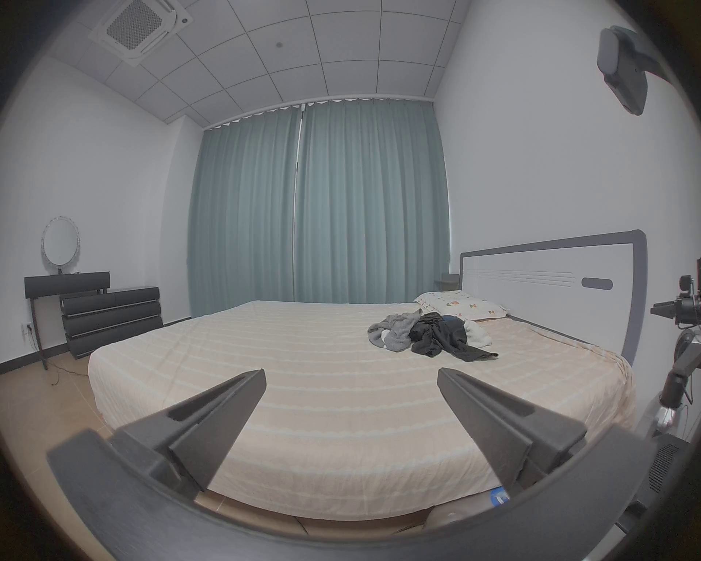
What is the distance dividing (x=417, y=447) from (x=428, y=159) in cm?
244.1

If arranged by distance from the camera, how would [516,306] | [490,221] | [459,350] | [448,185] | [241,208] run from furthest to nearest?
[241,208], [448,185], [490,221], [516,306], [459,350]

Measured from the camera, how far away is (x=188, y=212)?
2059 millimetres

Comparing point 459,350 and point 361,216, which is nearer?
point 459,350

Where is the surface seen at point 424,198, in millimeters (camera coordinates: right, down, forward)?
(823, -895, 1888)

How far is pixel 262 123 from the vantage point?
193.7 cm

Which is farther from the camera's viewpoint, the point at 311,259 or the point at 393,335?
the point at 311,259

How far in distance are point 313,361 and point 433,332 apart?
50.0 centimetres

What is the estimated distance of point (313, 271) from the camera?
201.3 cm

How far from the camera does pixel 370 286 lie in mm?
1980

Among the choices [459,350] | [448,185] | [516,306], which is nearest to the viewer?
[459,350]

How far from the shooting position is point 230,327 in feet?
2.906

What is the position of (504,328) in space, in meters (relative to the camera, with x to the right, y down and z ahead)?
(0.821, 0.255, 0.815)

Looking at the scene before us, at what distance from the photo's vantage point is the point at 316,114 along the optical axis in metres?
1.885

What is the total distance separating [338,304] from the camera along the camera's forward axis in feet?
5.379

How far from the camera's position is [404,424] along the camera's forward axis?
1.058 ft

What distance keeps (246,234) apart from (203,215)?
31.95 inches

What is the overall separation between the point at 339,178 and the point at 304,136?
0.752 m

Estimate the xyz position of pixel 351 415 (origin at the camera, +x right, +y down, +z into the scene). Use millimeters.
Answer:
(4, 296, 359)

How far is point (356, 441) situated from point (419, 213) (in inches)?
80.72

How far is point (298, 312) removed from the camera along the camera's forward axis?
4.330 feet

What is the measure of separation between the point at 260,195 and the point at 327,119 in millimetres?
1253

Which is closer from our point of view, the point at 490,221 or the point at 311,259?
the point at 490,221
